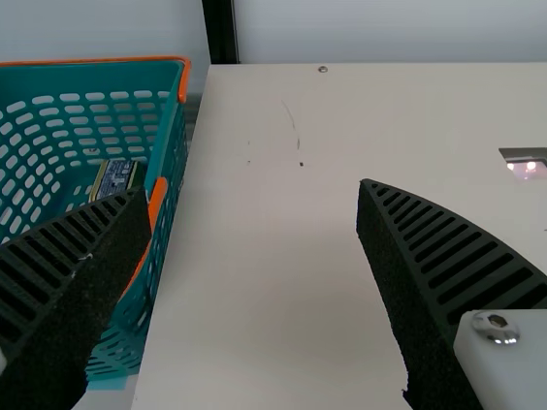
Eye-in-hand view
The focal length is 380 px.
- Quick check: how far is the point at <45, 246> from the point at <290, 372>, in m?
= 0.225
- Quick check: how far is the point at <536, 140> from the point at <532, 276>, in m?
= 0.447
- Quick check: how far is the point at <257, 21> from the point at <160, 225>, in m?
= 0.388
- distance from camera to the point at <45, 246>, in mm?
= 95
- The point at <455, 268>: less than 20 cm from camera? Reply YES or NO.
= YES
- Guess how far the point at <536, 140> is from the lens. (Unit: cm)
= 43.7
